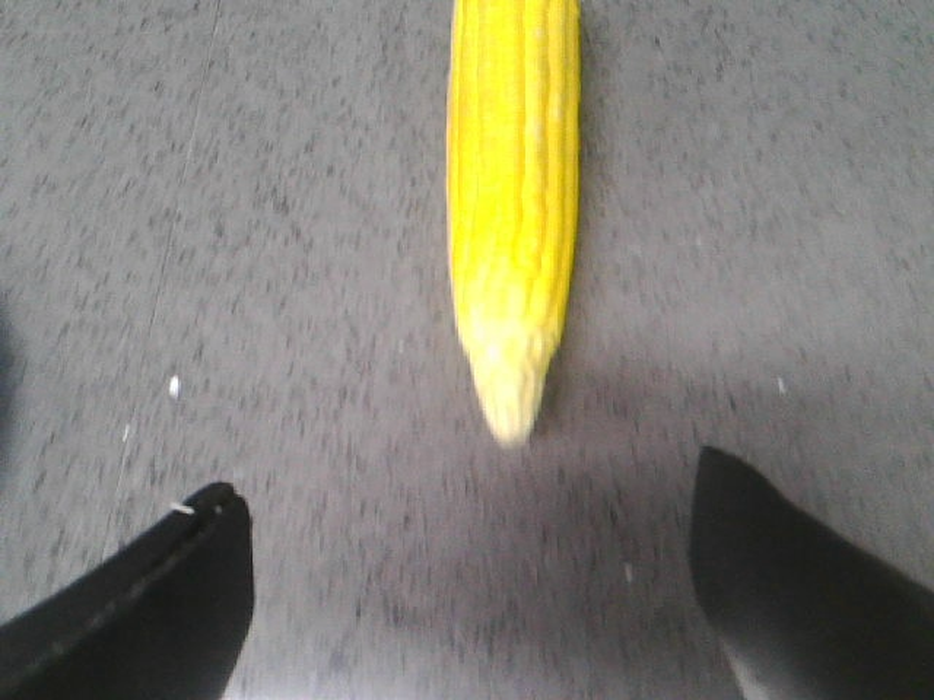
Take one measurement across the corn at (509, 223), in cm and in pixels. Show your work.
Physical size ≈ 4.4 cm
Edge pixels: (448, 223), (575, 223)
Size in the image = 575 - 448 = 127 px
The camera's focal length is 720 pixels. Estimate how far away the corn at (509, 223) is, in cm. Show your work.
Depth = focal length · physical size / size in the image = 720 · 4.4 / 127 = 24.9 cm
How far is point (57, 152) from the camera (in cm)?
29.9
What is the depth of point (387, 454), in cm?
25.6
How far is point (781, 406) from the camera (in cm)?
26.1
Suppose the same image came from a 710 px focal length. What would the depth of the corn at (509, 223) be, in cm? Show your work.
Depth = focal length · physical size / size in the image = 710 · 4.4 / 127 = 24.6 cm
